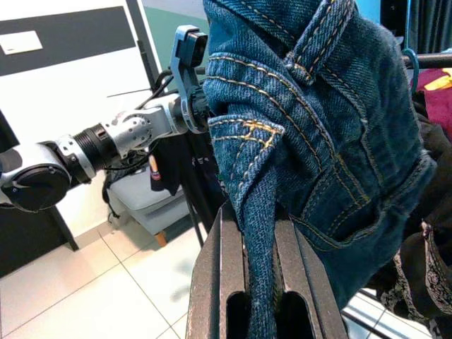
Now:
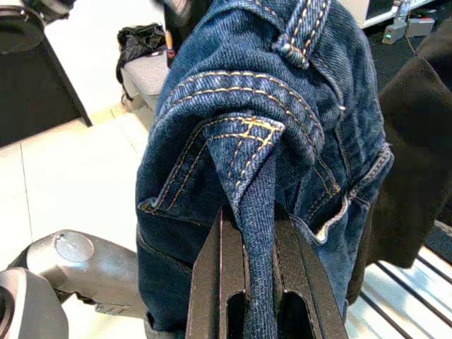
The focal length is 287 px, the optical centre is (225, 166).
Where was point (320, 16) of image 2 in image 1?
moved
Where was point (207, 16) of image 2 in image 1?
moved
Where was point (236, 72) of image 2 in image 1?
moved
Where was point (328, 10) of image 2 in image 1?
moved
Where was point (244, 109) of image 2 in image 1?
moved
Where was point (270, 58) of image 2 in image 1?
moved
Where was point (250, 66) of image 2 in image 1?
moved
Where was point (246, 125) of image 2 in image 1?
moved
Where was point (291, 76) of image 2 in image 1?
moved
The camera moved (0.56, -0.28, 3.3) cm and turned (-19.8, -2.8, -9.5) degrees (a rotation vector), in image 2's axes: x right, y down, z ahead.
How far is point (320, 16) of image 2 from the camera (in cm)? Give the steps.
Match in image 1: it moved, so can't triangulate
Estimated depth ≈ 9.8 cm
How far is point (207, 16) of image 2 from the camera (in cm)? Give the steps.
Match in image 1: it moved, so can't triangulate
Estimated depth ≈ 10.6 cm
